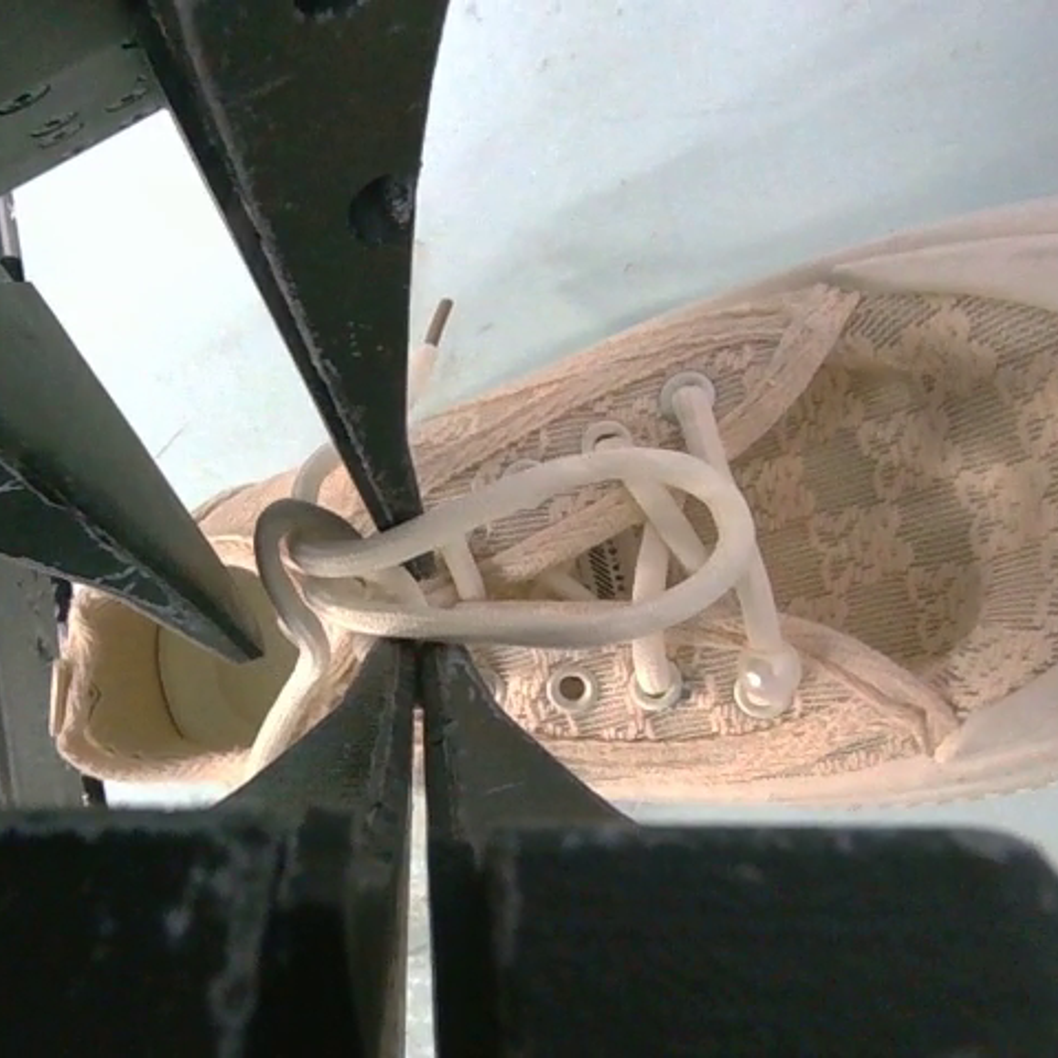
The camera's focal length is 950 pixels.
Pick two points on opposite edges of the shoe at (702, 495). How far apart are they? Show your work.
Actual span ≈ 8.6 cm
Edge pixels: (659, 321), (778, 798)
Span in the image = √((778 - 659)² + (798 - 321)²) = 492 px
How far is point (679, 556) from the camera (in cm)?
16.0
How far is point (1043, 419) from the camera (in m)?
0.137
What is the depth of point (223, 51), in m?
0.067
